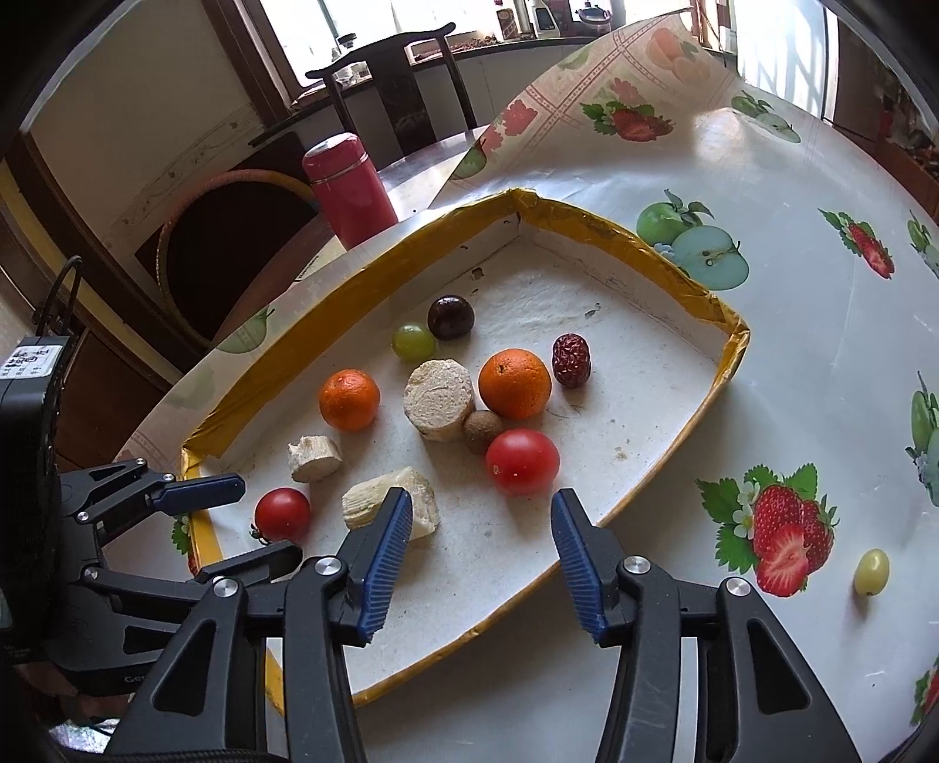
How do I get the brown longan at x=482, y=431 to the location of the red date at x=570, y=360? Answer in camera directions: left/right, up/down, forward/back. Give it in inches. right: 1.8 inches, up: 1.4 inches, forward: 0.5 inches
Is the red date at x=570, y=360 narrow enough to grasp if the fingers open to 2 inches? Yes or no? yes
